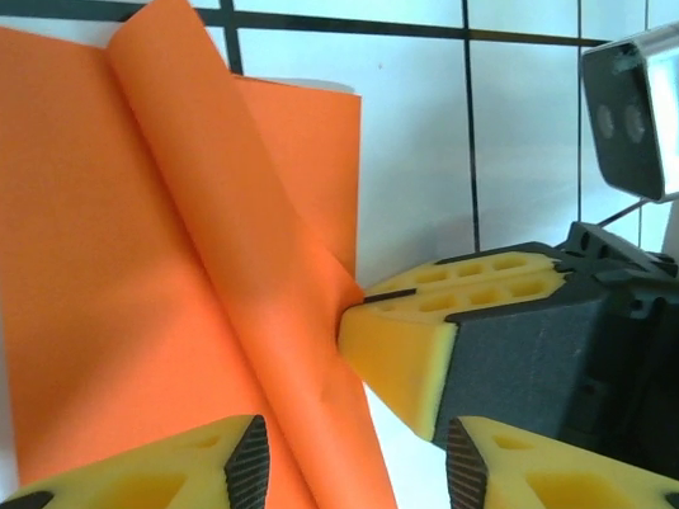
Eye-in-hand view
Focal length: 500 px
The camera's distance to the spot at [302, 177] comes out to 14 centimetres.
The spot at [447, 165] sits 18 centimetres from the camera.
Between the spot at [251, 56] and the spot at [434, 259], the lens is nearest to the spot at [251, 56].
